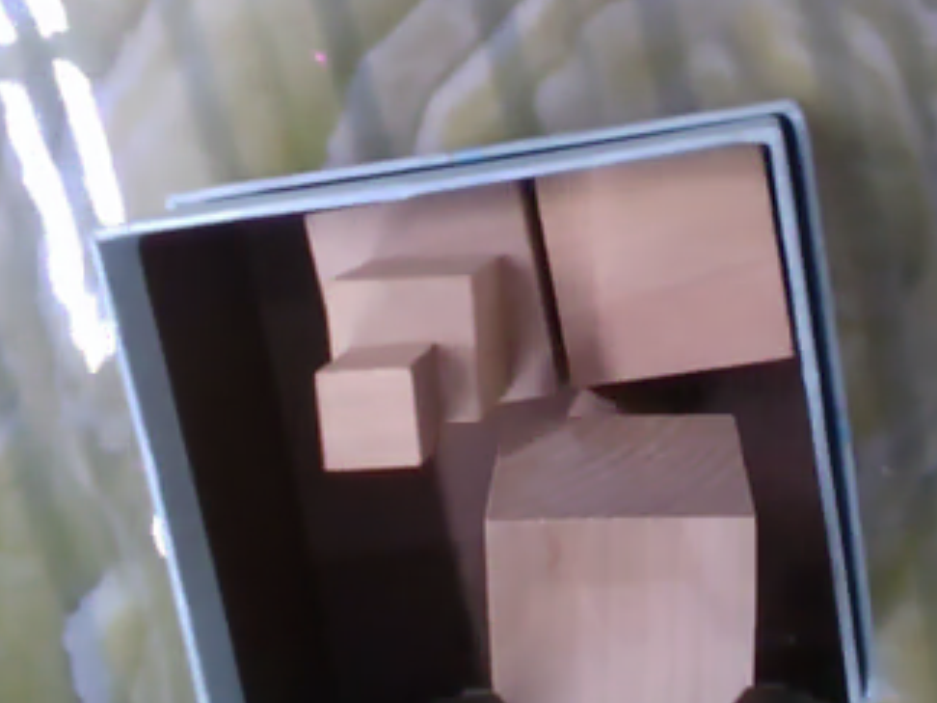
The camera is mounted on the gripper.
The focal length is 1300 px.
The real-world width of the pale wooden cube at pixel x=380, y=386 is close to 2.2 cm.
